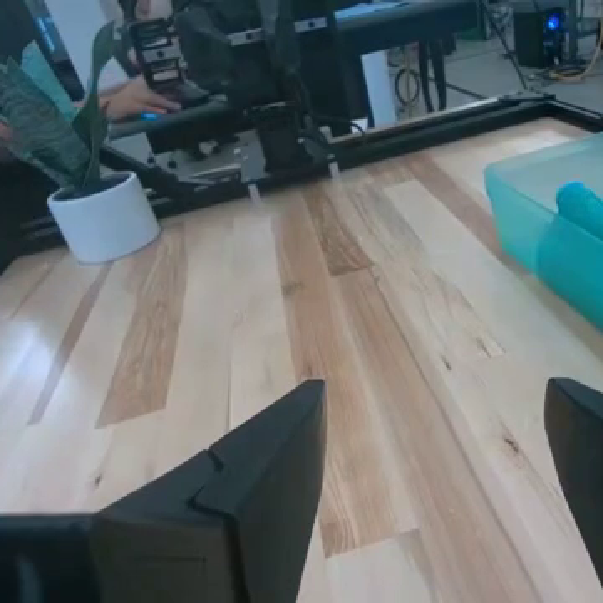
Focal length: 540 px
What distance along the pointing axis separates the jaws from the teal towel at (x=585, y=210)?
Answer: around 233 millimetres
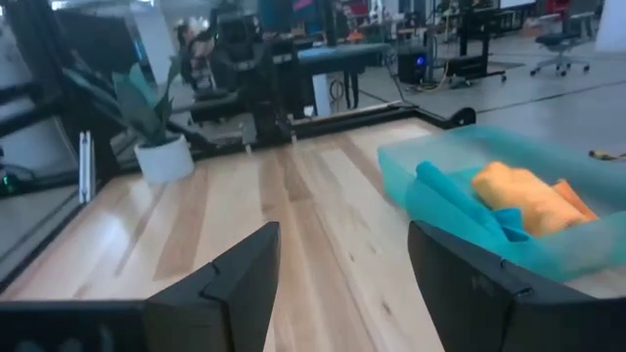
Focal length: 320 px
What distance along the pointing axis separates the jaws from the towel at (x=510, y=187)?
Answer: around 239 millimetres
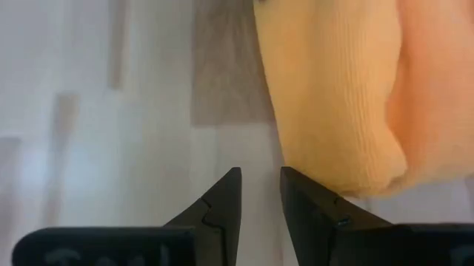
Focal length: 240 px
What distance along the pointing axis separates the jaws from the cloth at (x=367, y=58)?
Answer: around 7 millimetres
